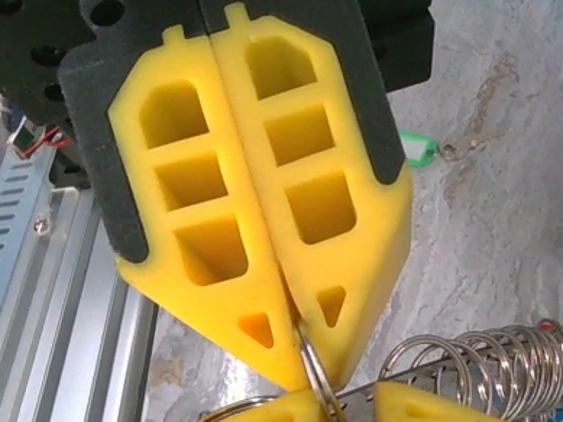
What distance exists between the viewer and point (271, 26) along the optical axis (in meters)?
0.095

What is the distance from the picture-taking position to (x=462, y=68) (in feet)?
1.181

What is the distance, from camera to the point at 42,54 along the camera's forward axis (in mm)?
121

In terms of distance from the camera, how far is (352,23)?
0.095 m

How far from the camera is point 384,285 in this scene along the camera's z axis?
0.314 ft

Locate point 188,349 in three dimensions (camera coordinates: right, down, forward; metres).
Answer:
(-0.048, 0.073, 0.306)

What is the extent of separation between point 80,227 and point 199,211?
303 millimetres

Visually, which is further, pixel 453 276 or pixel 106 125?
pixel 453 276

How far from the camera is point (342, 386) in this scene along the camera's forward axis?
94 mm

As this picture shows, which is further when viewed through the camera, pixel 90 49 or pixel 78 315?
pixel 78 315

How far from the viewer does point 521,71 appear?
34.5 cm

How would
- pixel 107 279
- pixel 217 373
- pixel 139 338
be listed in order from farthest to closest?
pixel 107 279
pixel 139 338
pixel 217 373

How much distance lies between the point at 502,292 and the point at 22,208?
0.310m

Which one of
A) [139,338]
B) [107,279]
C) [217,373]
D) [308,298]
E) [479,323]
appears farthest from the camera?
[107,279]

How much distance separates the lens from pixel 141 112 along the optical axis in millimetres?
96

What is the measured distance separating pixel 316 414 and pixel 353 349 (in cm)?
1.5

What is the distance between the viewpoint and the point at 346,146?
9.2cm

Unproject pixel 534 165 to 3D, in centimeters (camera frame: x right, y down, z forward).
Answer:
(14.4, -2.6, 30.7)

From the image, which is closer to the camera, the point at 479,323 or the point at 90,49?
the point at 90,49

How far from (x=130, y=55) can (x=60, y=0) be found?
0.023 metres

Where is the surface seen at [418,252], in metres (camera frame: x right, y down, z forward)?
(0.074, 0.022, 0.298)

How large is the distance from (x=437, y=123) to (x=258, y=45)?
267 mm
